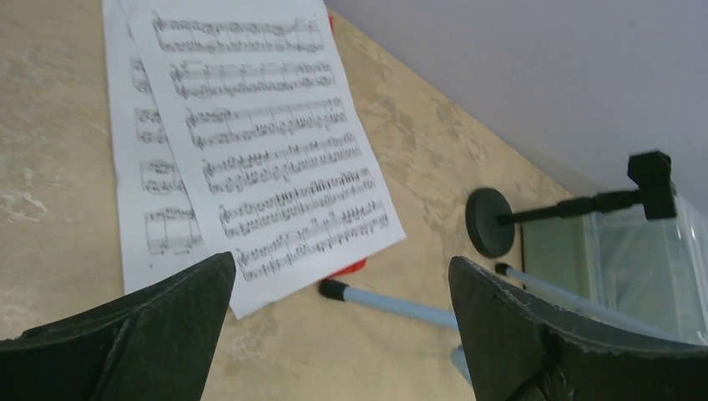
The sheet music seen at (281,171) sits 8.7 inches from the gripper's fingertips.
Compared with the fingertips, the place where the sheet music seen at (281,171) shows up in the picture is higher.
